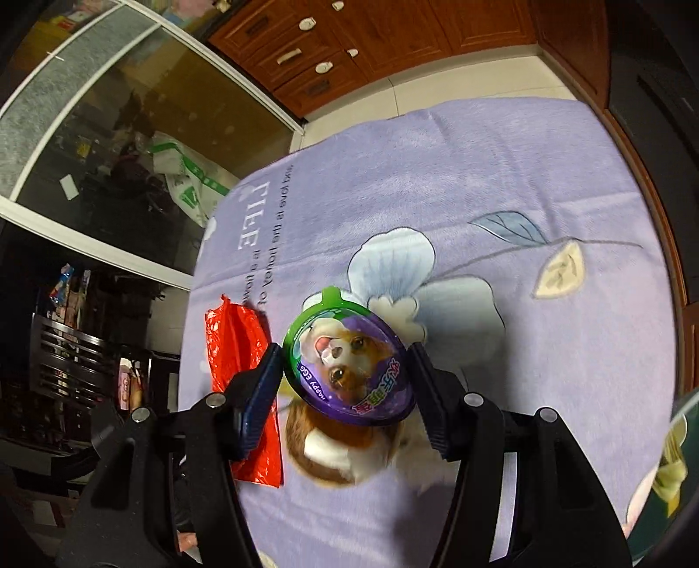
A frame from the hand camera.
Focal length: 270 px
Relative to the camera, is pixel 374,198 nearer than pixel 462,337? Format: JSON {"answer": false}
The bowl near 323,454 is how far from the camera (m)? Format: JSON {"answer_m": 0.160}
The round table near 502,183 and the bowl near 323,454: distance (m)? Format: JSON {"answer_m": 0.243}
So how far away from us is pixel 299,238 in this picture (m)? Format: JSON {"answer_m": 0.280}
Pixel 167,175 is further than pixel 521,268 by how much (m)? Format: JSON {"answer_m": 0.775}
How far apart, point to point, are pixel 521,268 and pixel 374,198 (m)? Format: JSON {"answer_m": 0.144}
For this image, determine the depth of the round table near 502,183. In m, please. Format: JSON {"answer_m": 0.176}
